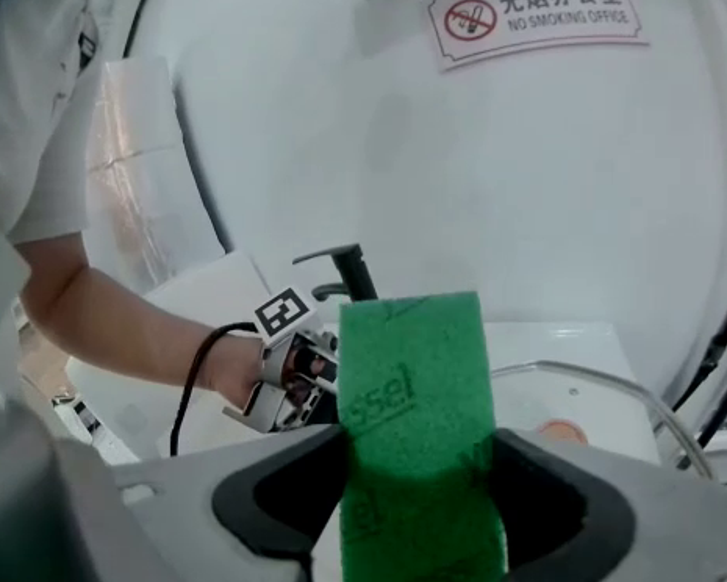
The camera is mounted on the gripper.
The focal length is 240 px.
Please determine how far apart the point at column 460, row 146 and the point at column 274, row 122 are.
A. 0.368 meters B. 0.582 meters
A. 0.368 meters
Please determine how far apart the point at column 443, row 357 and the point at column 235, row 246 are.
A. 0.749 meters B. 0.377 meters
A. 0.749 meters
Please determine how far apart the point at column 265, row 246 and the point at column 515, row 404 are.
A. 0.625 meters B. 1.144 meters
A. 0.625 meters
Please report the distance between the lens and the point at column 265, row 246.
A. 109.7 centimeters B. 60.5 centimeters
B. 60.5 centimeters
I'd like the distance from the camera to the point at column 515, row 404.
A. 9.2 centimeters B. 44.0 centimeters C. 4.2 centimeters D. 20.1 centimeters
D. 20.1 centimeters
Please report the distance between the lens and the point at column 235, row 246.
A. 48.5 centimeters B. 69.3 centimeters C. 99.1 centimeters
B. 69.3 centimeters
